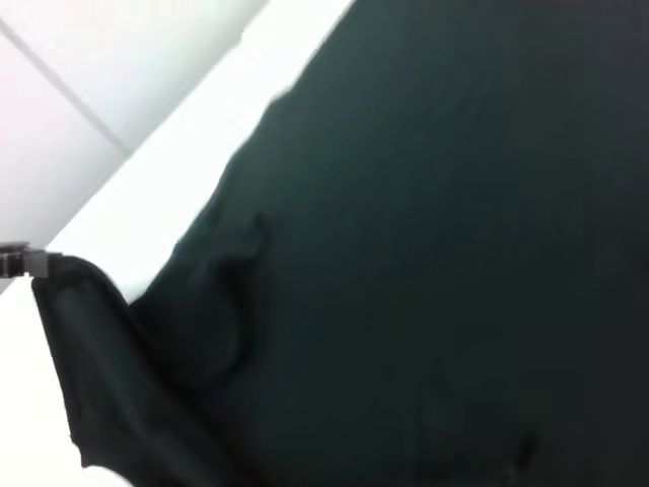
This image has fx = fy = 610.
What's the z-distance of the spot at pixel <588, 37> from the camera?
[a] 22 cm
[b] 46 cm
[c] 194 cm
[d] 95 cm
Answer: b
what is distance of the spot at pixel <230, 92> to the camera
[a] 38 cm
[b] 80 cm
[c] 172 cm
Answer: b
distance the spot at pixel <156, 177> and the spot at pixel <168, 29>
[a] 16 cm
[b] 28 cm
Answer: b
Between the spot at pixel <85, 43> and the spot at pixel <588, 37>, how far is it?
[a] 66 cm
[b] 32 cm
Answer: a
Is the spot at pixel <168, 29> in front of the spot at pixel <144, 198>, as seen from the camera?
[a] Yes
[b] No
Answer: b
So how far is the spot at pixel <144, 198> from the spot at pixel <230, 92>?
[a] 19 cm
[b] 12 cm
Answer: a
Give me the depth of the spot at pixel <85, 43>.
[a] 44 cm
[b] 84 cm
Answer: b
